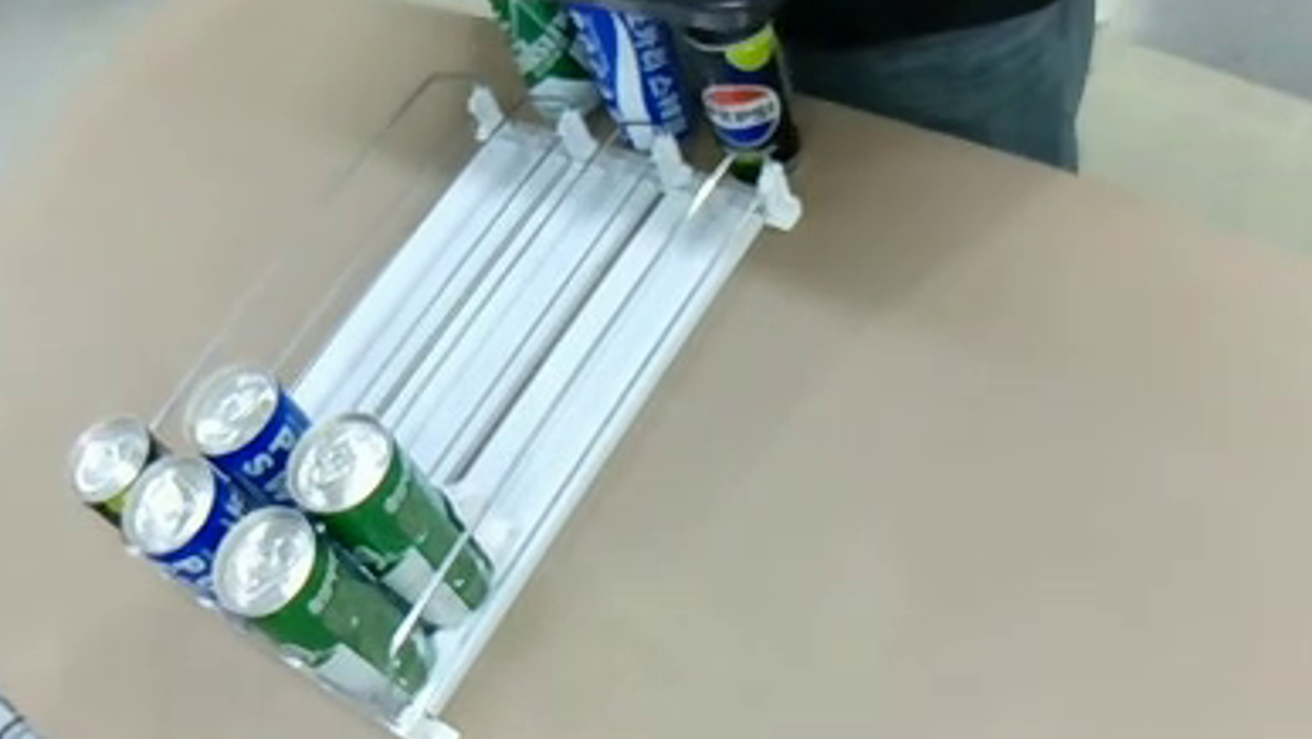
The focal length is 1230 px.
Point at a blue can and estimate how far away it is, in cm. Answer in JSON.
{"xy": [656, 110], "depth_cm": 71.8}
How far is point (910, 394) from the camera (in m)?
0.637
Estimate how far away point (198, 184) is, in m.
0.883
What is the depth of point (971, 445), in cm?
61.4
